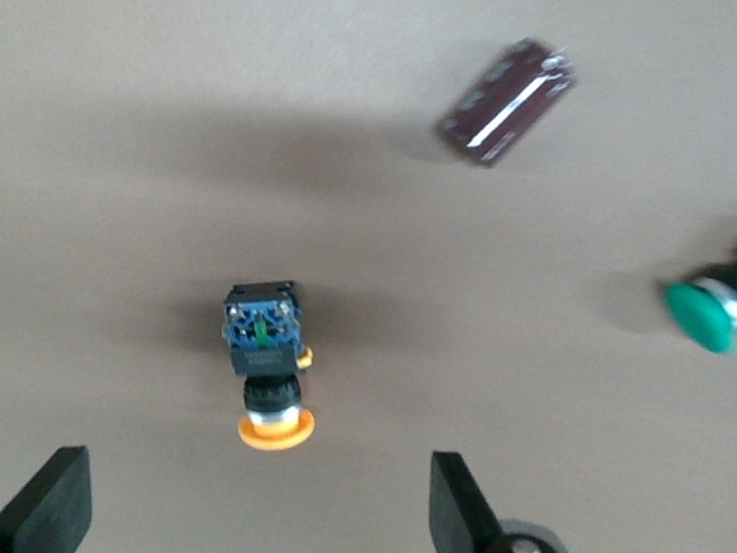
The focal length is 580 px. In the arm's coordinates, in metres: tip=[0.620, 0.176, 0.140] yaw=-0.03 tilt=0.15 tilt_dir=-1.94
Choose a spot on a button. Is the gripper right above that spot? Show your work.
Button: pixel (265, 342)
Where the gripper would land: (289, 319)
Offset right in the picture ~ -0.012 m
Offset up in the picture ~ -0.011 m
Picture right, in the arm's axes = (cos(yaw), sin(yaw)) = (cos(-0.03), sin(-0.03)) = (1.000, -0.030)
Picture up, in the arm's axes = (-sin(yaw), cos(yaw)) = (0.030, 1.000)
Move = offset right * picture right + offset up * picture up = -0.012 * (1.000, -0.030) + (-0.011) * (0.030, 1.000) = (-0.012, -0.011) m
Target = tip + move = (0.620, 0.176) + (-0.012, -0.011) = (0.608, 0.165) m
Length of the move = sqrt((-0.012)**2 + (-0.011)**2) = 0.016 m
Lined up (within 0.02 m)? 0.016 < 0.02, so yes
